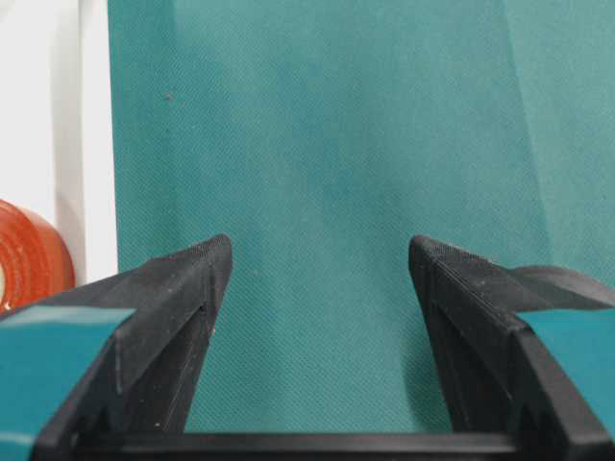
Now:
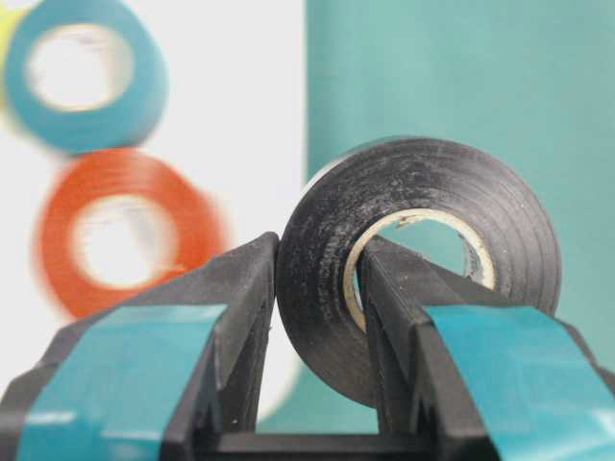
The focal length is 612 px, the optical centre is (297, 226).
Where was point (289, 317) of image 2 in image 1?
moved
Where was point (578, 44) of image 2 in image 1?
[390, 28]
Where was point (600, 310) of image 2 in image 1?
hidden
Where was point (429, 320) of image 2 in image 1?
on the gripper
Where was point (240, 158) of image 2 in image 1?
[79, 188]
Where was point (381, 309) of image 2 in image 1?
on the gripper
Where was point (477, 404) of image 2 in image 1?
on the gripper
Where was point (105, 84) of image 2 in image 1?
out of view
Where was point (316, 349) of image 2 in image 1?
moved
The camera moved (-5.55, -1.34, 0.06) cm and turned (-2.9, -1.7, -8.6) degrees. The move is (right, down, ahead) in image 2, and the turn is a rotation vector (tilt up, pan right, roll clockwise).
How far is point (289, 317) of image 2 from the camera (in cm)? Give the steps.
Match in image 1: it moved, so can't triangulate
Depth by eye ≈ 13.9 cm
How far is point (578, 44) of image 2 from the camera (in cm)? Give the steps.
Match in image 1: (390, 28)
Lens distortion: small
Corrected for the turn = (390, 28) rotated by (2.9, 1.7, 8.6) degrees = (442, 10)
Parallax in x = 442 - 578 = -136 px
Pixels from centre = 442 - 297 = 145 px
Depth = (focal length × move right - pixels from centre × move ahead) / parallax = (612 × (-5.55) - 145 × 0.06) / (-136) = (-3396.6 - 8.7) / (-136) = -3405.3 / (-136) = 25.0 cm
